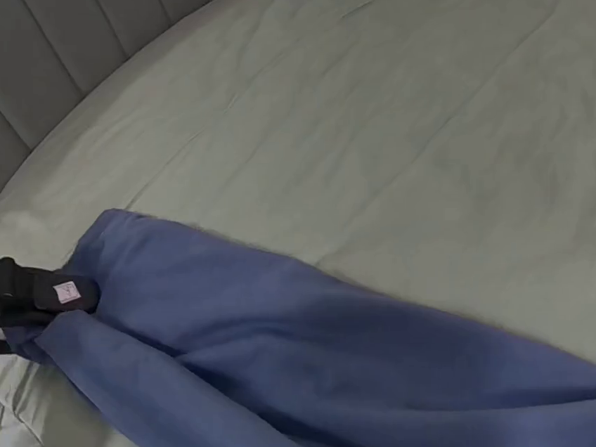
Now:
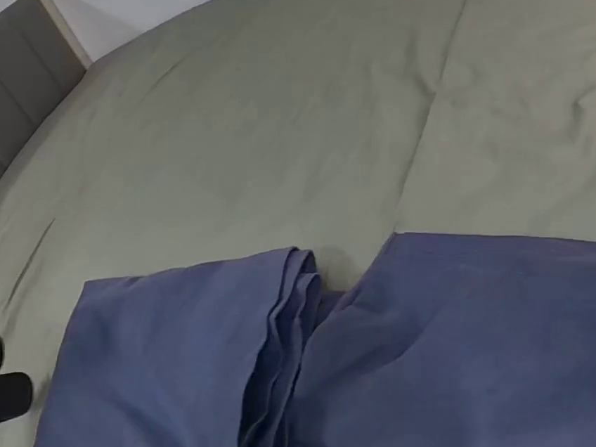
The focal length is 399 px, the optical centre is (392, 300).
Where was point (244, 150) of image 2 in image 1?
[494, 141]
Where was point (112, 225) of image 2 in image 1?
[295, 171]
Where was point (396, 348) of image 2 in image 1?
out of view
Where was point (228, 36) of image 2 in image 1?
out of view
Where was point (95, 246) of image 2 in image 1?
[267, 189]
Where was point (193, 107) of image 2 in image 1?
[406, 61]
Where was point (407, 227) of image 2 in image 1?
out of view
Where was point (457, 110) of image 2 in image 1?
out of view
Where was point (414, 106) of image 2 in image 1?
out of view
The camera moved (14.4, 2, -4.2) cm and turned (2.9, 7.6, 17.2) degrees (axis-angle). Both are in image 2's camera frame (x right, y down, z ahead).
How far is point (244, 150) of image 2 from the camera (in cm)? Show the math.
In image 1: (494, 141)
Lens distortion: too large to triangulate
Estimated depth ≈ 34.9 cm
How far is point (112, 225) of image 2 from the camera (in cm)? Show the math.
In image 1: (295, 171)
Lens distortion: too large to triangulate
Estimated depth ≈ 34.4 cm
